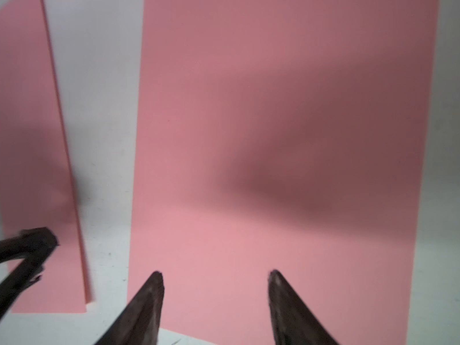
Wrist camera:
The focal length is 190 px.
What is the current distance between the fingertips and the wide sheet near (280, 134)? 102mm
